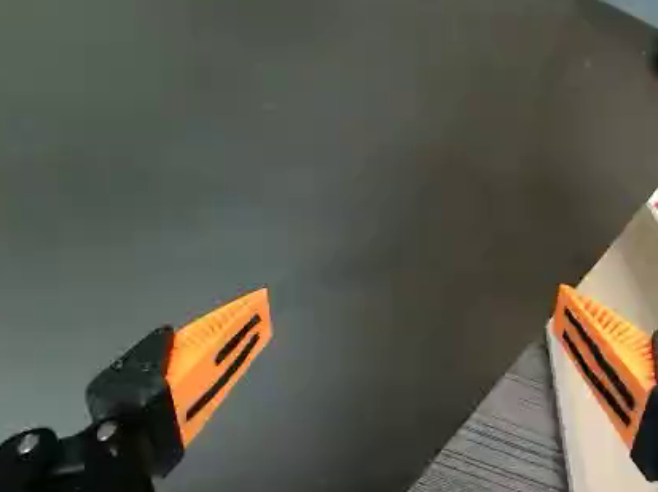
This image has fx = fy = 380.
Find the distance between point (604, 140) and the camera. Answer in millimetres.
249 mm

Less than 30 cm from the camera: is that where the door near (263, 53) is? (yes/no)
Yes

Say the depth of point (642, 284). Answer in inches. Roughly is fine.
34 in

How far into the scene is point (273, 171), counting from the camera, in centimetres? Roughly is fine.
24 cm

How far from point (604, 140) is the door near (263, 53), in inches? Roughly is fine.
10 in

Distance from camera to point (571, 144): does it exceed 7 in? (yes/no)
Yes

